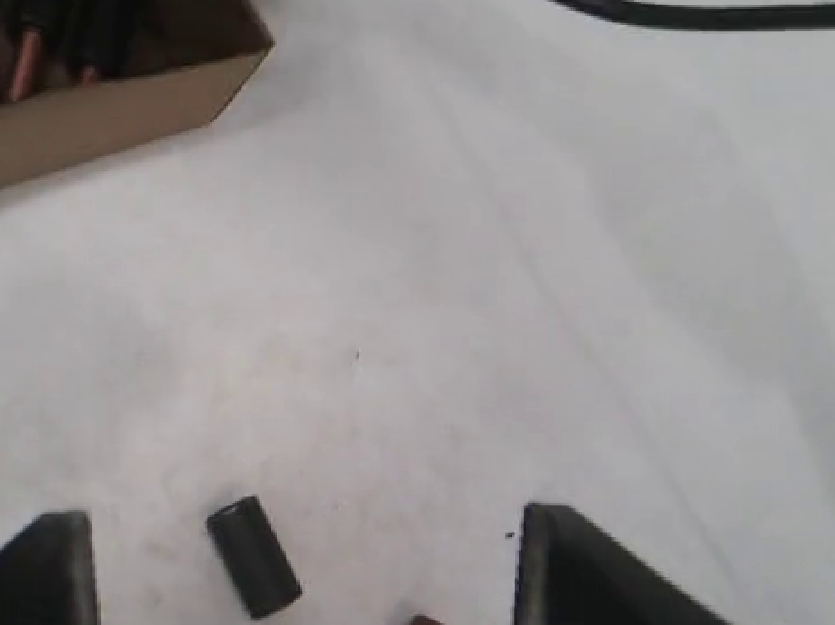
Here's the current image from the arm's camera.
Looking at the picture, what's the actual width of the loose black sleeve?
Just about 0.017 metres.
how long is the loose black sleeve actually, not in the image
0.035 metres or so.
What is the depth value of the loose black sleeve?
I'd say 0.271 metres.
